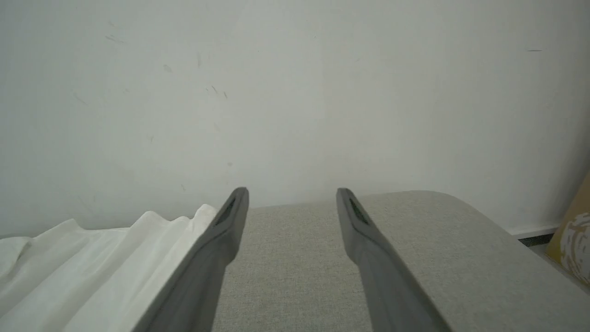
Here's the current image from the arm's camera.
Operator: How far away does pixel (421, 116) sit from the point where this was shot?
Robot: Pixel (421, 116) sits 48.5cm from the camera.
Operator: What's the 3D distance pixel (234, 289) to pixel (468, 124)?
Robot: Pixel (234, 289) and pixel (468, 124) are 56.3cm apart.
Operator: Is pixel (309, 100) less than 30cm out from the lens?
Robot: nope
